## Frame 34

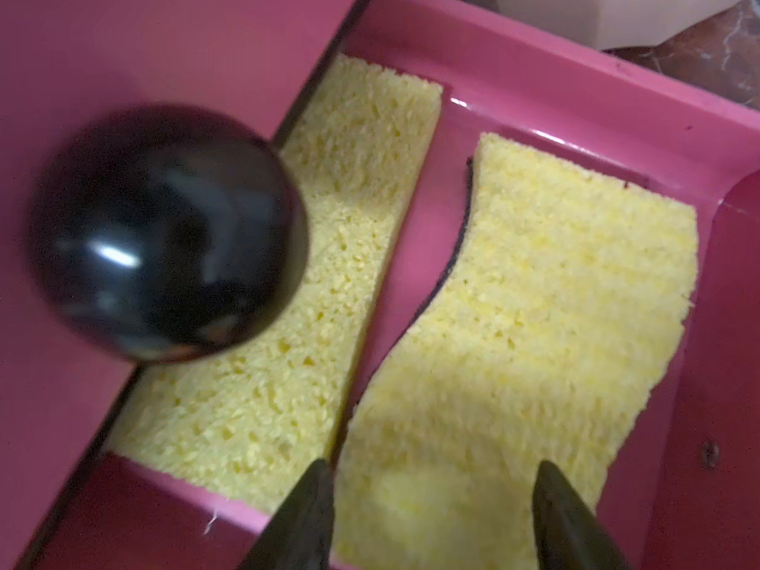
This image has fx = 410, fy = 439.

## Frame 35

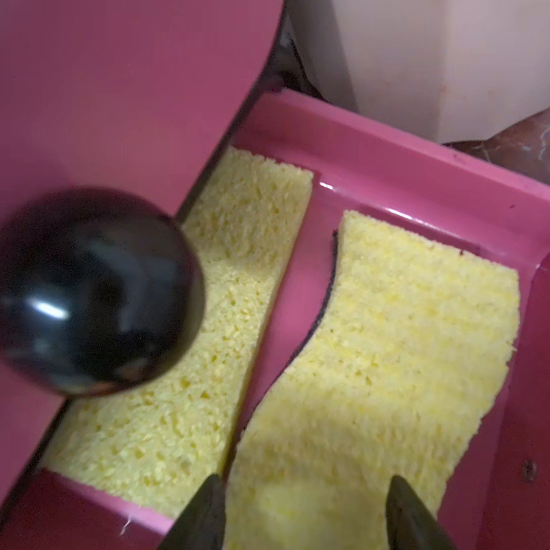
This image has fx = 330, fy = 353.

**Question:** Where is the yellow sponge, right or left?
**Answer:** Right.

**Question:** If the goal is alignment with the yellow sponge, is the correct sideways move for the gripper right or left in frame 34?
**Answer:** Right.

